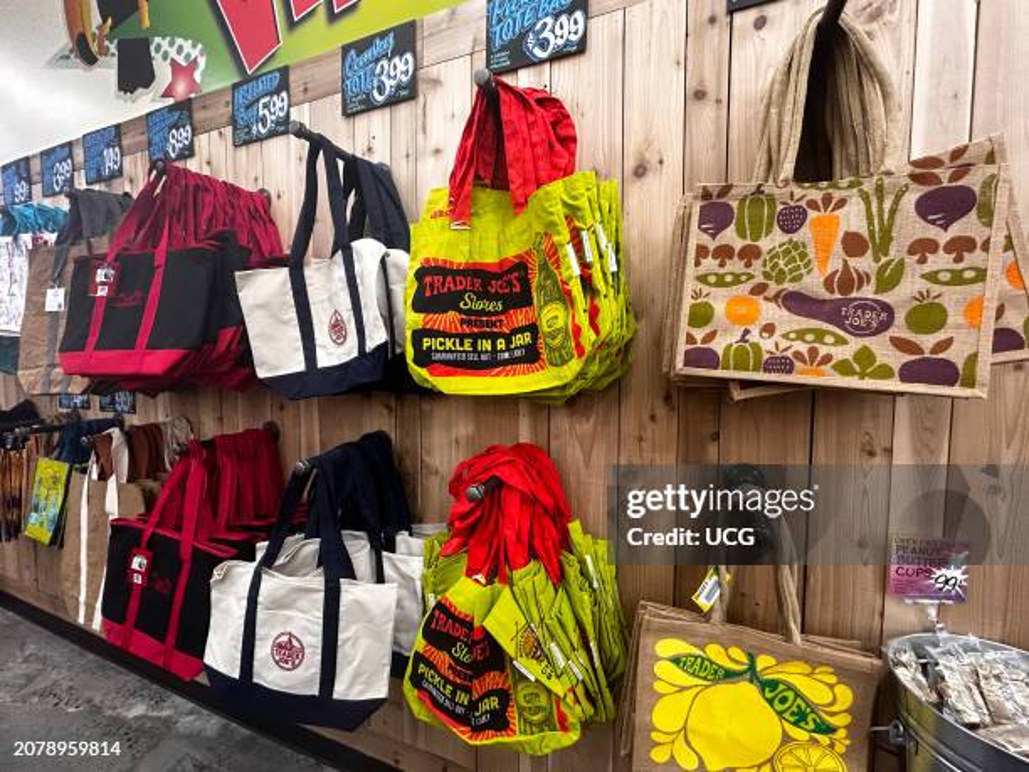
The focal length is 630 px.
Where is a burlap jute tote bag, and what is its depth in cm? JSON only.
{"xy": [844, 249], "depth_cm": 95.3}
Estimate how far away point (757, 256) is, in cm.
99.6
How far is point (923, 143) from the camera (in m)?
1.051
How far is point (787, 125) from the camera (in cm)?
100.6
